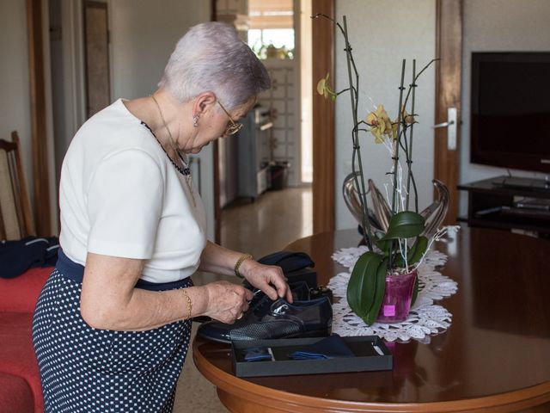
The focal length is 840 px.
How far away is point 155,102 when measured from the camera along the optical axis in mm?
1725

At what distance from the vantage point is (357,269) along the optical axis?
6.37ft

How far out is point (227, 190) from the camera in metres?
7.83

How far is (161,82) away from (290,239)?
482 cm

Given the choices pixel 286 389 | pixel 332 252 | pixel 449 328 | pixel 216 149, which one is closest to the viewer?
pixel 286 389

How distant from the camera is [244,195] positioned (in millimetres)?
8250

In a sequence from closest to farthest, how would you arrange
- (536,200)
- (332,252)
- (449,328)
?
(449,328)
(332,252)
(536,200)

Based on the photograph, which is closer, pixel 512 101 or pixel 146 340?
pixel 146 340

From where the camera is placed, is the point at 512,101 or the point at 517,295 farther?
the point at 512,101

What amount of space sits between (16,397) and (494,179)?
3118 millimetres

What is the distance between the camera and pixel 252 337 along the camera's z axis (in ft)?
5.83

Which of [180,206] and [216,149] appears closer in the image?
[180,206]

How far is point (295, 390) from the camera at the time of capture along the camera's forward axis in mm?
1587

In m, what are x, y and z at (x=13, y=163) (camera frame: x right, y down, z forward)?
(-1.31, -0.22, 4.24)

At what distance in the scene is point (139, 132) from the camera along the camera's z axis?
63.4 inches

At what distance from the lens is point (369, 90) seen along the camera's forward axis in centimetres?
504

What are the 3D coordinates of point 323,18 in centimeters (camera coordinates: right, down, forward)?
(29, -111, 497)

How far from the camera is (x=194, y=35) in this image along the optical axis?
65.2 inches

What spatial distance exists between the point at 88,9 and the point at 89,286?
13.6ft

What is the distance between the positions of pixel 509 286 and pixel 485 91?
254 centimetres

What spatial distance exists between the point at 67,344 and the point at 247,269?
495 mm

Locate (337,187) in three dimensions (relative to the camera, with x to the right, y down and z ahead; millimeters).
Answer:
(385, -120, 5227)

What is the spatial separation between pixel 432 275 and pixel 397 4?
2.78 meters
